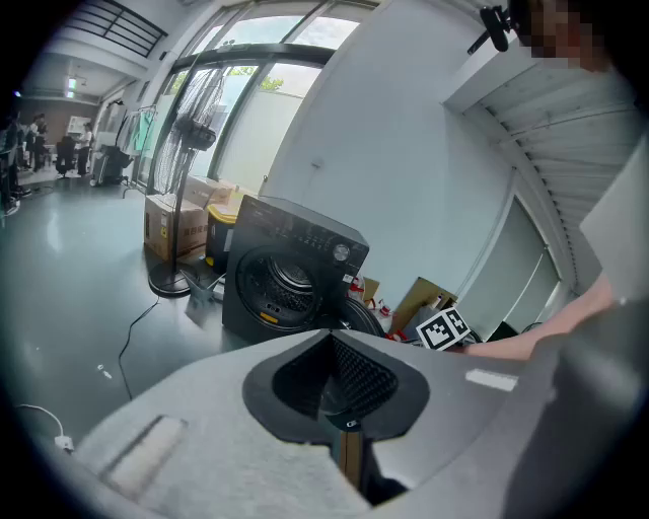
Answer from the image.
**Question:** checking depth order, the spot at pixel (x=368, y=275) or the washing machine near (x=289, y=274) nearer the camera? Tell me briefly.
**Answer:** The washing machine near (x=289, y=274) sits closer.

**Question:** checking depth order, the spot at pixel (x=204, y=307) or the spot at pixel (x=206, y=140) nearer the camera? Tell me briefly.
**Answer:** The spot at pixel (x=206, y=140) sits closer.

**Question:** checking depth order, the spot at pixel (x=264, y=219) or the spot at pixel (x=346, y=115) nearer the camera? Tell me briefly.
**Answer:** The spot at pixel (x=264, y=219) sits closer.

**Question:** checking depth order, the spot at pixel (x=389, y=306) or the spot at pixel (x=334, y=189) nearer the camera? Tell me briefly.
**Answer:** The spot at pixel (x=334, y=189) sits closer.

